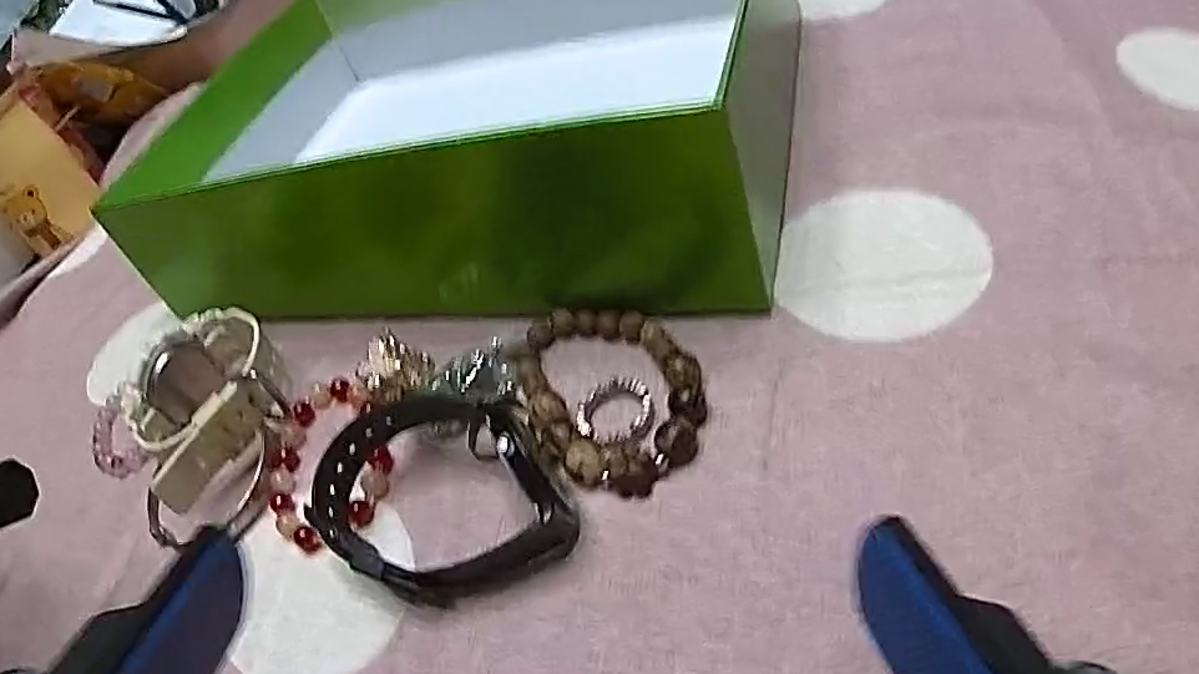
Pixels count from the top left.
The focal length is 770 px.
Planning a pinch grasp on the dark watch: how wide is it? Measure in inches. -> Around 2.4 inches.
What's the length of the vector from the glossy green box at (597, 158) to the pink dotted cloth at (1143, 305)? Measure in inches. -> Around 6.5 inches.
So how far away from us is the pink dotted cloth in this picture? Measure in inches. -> Around 6.9 inches.
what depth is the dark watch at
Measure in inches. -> Around 8.5 inches.
